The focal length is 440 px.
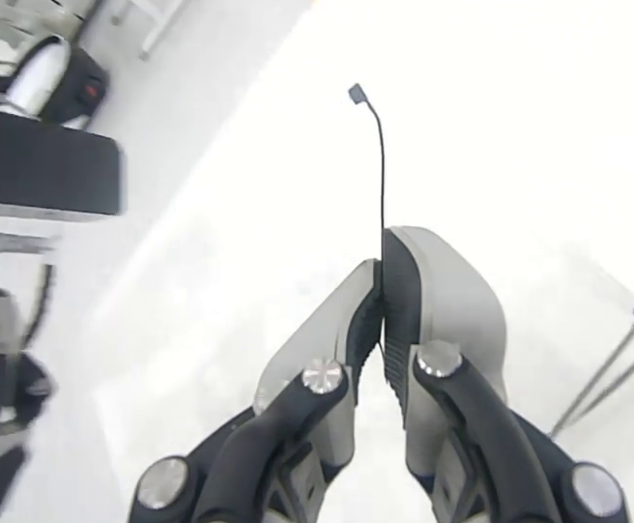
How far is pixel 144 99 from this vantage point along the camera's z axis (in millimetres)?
2291

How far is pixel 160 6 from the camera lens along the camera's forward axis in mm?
2484

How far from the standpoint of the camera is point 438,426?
0.08m

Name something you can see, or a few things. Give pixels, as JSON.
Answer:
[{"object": "thin black zip tie", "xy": [383, 162]}]

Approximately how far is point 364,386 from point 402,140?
0.646 ft

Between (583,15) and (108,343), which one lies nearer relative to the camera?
(583,15)

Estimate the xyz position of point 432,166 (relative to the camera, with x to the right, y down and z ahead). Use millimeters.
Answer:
(91, -73, 323)

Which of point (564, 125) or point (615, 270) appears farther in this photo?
point (564, 125)

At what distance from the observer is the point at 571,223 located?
0.24 metres

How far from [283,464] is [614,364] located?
214 mm

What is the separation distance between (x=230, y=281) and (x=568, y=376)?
11.99 inches

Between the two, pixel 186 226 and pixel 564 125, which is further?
pixel 186 226

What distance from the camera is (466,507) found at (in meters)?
0.07

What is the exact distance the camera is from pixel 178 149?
196.9cm

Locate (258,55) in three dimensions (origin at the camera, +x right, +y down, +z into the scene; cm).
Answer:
(-22.0, -83.2, 177.1)

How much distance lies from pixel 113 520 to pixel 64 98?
2.11 m

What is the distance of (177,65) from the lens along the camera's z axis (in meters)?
2.17

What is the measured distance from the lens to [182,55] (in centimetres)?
218.0
